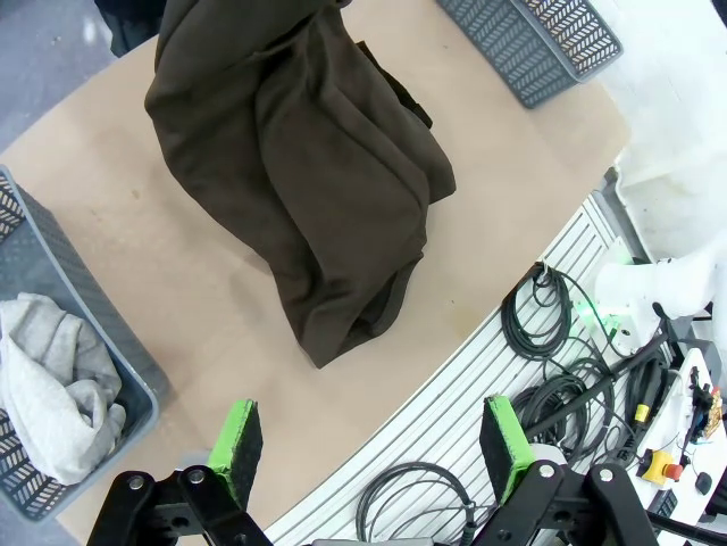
Q1. Tell me the distance between the camera and the surface at (531, 388). Roughly is fine.
A1. The depth is 72 cm.

Q2. Looking at this photo, is the surface at (451, 506) or the surface at (609, 75) farther from where the picture was taken?
A2. The surface at (609, 75) is the farther one.

Q3. The surface at (31, 87) is how far from the camera? Roughly is fine.
A3. It's about 111 cm away.

Q4. Is the surface at (667, 313) less than 30 cm from the camera? Return a boolean.
A4. False

Q5. How far away from the viewer does the surface at (453, 498) sit? Roughly is fine.
A5. It's roughly 65 cm from the lens.

Q6. Work out how far the surface at (448, 446) is from the camera's viewpoint. Roughly is fine.
A6. Approximately 66 cm.

